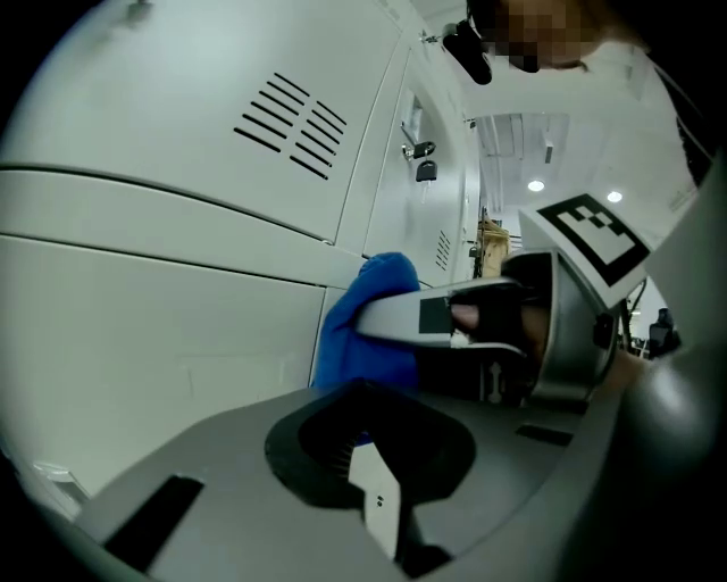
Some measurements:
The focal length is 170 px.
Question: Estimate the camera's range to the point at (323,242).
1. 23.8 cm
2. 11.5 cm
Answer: 2

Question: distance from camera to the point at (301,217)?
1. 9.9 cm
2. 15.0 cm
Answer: 1

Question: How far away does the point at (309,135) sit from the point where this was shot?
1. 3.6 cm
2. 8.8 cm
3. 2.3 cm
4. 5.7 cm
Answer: 2

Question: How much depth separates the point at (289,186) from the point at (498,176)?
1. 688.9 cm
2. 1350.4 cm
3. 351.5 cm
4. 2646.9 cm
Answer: 3

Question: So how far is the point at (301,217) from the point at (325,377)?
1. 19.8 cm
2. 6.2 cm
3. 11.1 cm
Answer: 3

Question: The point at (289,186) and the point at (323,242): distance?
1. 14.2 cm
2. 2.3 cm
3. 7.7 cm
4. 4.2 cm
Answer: 4

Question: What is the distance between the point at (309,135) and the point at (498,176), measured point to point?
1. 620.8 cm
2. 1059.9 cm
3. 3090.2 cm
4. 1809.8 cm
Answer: 1

